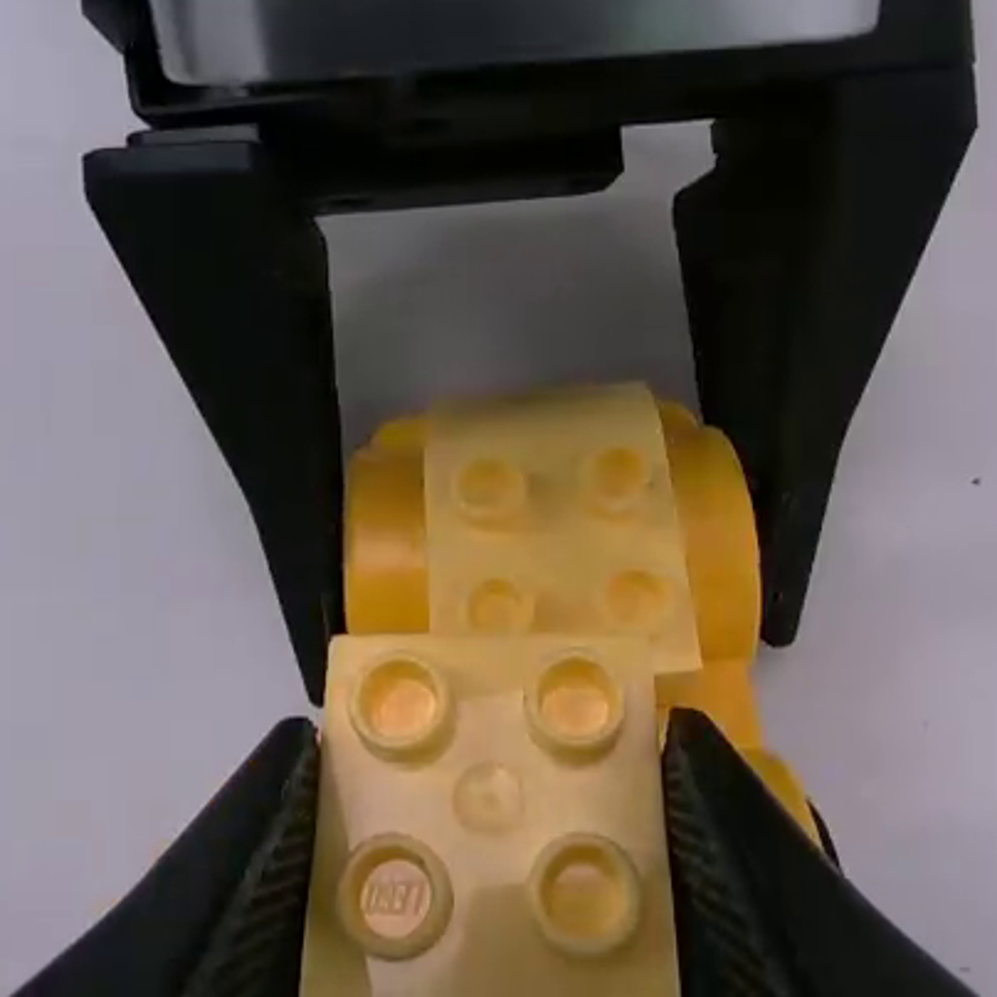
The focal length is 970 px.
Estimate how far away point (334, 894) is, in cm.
8.5
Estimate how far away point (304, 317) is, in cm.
11.9
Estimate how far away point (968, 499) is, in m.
0.163
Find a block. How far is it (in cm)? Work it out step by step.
Pixel: (489, 818)
Endpoints: (319, 815), (662, 815)
Span in pixels = 662 - 319 = 343 px
Real span ≈ 3.1 cm
Distance = focal length · real span / span in pixels = 970 · 3.1 / 343 = 8.8 cm
